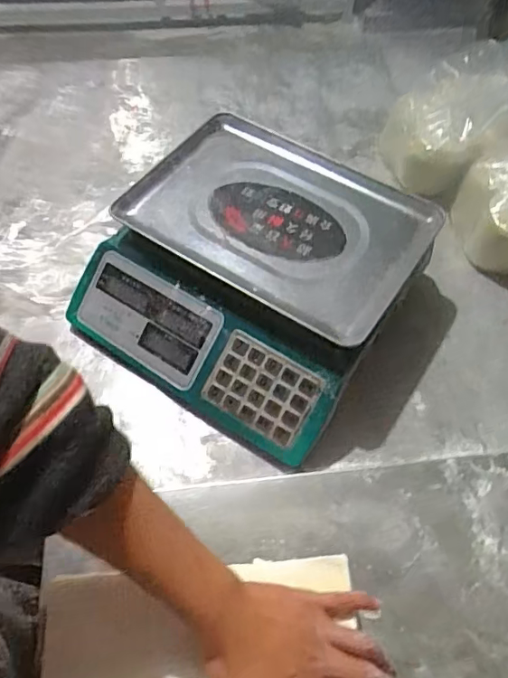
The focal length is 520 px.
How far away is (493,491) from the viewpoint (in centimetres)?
54.7

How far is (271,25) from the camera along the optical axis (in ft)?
8.106

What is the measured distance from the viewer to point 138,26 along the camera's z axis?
244.1 cm

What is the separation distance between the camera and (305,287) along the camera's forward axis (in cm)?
57.1

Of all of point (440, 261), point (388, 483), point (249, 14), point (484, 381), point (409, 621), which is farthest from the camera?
point (249, 14)

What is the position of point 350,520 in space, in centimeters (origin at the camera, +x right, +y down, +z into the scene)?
(9.8, 18.4, 52.7)

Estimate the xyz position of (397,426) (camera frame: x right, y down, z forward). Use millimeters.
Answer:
(164, 100, 593)

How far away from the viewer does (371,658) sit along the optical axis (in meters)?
0.396

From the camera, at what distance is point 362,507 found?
0.535 metres

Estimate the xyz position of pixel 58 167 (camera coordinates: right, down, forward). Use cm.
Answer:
(-31.1, -27.2, 82.2)

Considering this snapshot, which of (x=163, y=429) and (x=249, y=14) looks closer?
(x=163, y=429)

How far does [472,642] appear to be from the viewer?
18.71 inches

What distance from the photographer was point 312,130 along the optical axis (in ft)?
2.857

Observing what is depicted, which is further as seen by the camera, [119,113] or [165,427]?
[119,113]

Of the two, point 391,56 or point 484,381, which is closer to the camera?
point 484,381

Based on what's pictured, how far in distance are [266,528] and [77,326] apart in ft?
1.104

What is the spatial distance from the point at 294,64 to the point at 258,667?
3.092 feet

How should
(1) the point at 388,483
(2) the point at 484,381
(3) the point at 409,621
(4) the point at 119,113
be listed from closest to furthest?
1. (3) the point at 409,621
2. (1) the point at 388,483
3. (2) the point at 484,381
4. (4) the point at 119,113

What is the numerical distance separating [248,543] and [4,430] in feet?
0.984

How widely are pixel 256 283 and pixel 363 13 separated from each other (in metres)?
2.348

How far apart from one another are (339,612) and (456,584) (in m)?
0.160

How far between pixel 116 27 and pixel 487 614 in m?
2.738

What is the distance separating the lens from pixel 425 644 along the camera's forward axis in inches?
18.69
